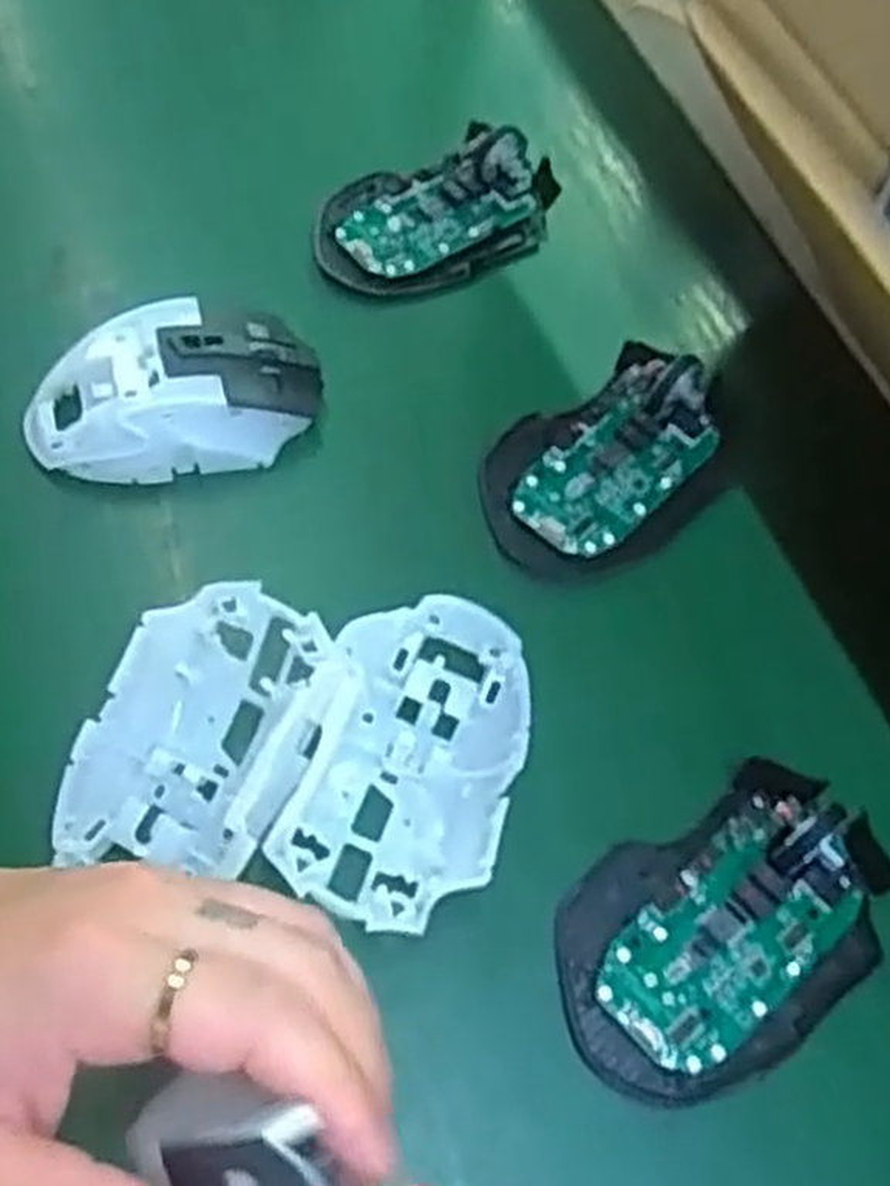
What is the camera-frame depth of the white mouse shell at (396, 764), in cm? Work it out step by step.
Edge pixels: (469, 600), (353, 922)
True size parallel to the image plane ≈ 11.2 cm
Size in the image = √((469 − 353)² + (922 − 600)²) = 342 px
Focal length ≈ 1170 px
Depth = focal length × true size ÷ size in the image = 1170 × 11.2 ÷ 342 = 38.3 cm
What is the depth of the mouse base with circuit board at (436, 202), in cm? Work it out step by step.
Edge pixels: (323, 275), (549, 160)
True size parallel to the image plane ≈ 11.4 cm
Size in the image = √((549 − 323)² + (275 − 160)²) = 254 px
Depth = focal length × true size ÷ size in the image = 1170 × 11.4 ÷ 254 = 52.5 cm
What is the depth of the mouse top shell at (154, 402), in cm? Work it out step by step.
Edge pixels: (24, 417), (321, 372)
True size parallel to the image plane ≈ 11.9 cm
Size in the image = √((321 − 24)² + (417 − 372)²) = 300 px
Depth = focal length × true size ÷ size in the image = 1170 × 11.9 ÷ 300 = 46.4 cm
